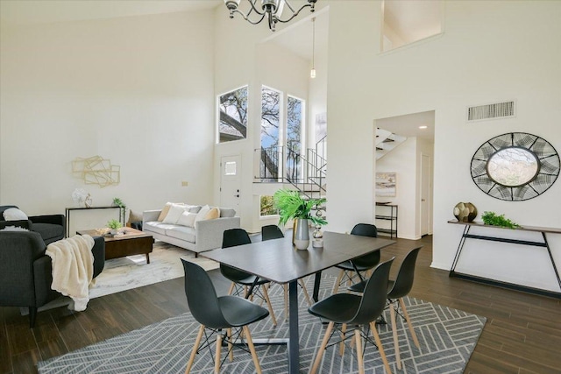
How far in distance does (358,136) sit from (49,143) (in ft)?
20.4

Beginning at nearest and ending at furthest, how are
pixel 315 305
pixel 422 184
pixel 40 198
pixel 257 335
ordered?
pixel 315 305 → pixel 257 335 → pixel 40 198 → pixel 422 184

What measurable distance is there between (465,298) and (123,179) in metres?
7.03

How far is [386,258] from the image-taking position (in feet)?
16.9

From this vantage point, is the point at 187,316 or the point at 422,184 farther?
the point at 422,184

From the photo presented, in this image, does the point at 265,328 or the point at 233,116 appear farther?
the point at 233,116

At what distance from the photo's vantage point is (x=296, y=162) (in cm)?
921

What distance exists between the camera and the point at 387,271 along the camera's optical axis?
5.99 ft

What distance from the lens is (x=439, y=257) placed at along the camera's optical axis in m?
4.55

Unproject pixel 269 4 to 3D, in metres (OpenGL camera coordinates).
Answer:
(-0.11, 1.87, -3.03)

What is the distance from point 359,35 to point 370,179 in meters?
2.65

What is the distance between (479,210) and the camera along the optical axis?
4.16 meters

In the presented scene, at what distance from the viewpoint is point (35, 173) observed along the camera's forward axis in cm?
587

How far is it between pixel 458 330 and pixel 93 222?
7046 millimetres

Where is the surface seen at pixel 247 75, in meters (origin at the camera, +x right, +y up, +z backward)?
(-0.89, 3.00, -7.94)

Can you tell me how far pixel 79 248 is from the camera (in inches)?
121

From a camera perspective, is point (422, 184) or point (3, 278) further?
point (422, 184)

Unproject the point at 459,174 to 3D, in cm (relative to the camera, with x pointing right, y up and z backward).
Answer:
(264, 18, -434)

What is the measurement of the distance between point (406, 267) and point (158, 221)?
5.69 metres

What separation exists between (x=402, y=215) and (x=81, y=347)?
668cm

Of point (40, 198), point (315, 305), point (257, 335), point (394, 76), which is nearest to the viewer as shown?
point (315, 305)

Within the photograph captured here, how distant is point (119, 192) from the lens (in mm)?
6914

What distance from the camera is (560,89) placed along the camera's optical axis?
3580 mm
